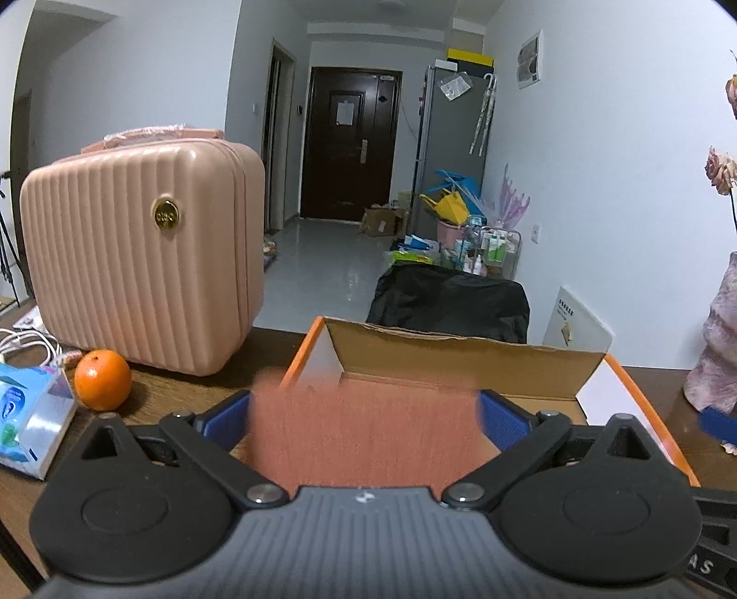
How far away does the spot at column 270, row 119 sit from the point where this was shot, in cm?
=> 306.1cm
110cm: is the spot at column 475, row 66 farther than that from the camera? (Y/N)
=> Y
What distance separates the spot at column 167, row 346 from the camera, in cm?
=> 30.0cm
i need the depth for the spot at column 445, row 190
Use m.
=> 2.408m
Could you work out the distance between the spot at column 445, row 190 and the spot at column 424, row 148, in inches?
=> 16.7in
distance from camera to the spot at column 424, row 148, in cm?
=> 250.9cm
